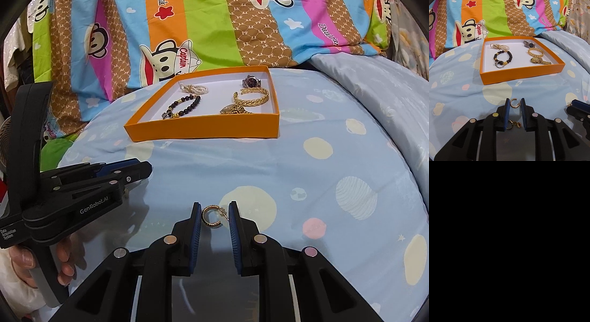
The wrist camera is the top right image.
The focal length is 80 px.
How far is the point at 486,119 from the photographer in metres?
0.071

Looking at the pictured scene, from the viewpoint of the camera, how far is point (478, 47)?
26.3cm

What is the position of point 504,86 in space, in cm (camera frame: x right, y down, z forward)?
(-0.9, 1.2, 14.5)

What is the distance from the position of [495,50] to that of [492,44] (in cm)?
2.7

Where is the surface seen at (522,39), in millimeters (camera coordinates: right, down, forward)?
(52, -176, 289)

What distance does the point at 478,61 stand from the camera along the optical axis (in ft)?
0.659

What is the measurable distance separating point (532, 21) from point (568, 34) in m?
0.483

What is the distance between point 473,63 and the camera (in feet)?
0.634

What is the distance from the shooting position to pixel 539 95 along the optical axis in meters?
0.136

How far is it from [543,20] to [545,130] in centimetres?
72.3

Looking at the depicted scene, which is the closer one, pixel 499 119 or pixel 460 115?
pixel 499 119

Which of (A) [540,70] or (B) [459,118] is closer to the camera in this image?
(B) [459,118]

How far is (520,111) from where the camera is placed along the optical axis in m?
0.118

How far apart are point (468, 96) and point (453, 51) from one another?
263 mm

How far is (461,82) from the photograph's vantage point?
15.1 centimetres

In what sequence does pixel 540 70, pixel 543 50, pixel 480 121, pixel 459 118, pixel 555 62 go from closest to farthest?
pixel 480 121, pixel 459 118, pixel 540 70, pixel 555 62, pixel 543 50

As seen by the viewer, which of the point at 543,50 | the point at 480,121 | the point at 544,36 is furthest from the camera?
the point at 544,36

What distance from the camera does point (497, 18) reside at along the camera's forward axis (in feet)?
1.098

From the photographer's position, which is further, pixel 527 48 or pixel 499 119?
pixel 527 48

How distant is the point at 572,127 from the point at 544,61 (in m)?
0.190

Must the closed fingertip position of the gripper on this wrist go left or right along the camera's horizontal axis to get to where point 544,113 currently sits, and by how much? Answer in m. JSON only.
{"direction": "right", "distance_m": 0.049}

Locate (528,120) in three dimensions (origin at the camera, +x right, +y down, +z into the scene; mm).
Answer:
(20, 42, 72)

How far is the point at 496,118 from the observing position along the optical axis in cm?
7.3

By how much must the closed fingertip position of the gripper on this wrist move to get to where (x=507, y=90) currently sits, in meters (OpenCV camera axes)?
(-0.013, -0.017, 0.011)

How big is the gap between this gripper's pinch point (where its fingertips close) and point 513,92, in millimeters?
15

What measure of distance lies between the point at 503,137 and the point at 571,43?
58.2 cm

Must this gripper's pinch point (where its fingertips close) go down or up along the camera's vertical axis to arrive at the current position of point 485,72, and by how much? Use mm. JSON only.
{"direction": "up", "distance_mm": 48}
